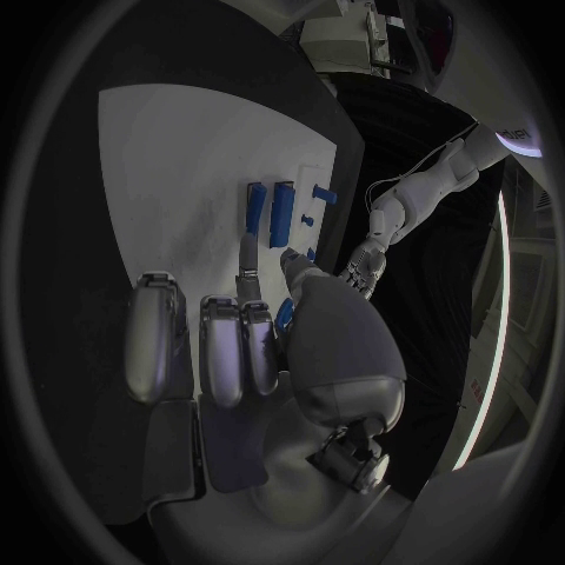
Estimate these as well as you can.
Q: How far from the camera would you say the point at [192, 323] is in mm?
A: 154mm
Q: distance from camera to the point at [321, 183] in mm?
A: 295mm
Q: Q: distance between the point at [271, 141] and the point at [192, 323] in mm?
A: 186mm
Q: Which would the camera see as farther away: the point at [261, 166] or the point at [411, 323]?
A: the point at [411, 323]
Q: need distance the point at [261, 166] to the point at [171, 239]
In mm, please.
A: 115mm
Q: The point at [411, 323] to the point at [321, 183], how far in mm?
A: 959mm
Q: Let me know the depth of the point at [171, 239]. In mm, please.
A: 110mm
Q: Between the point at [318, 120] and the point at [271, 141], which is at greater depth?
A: the point at [318, 120]
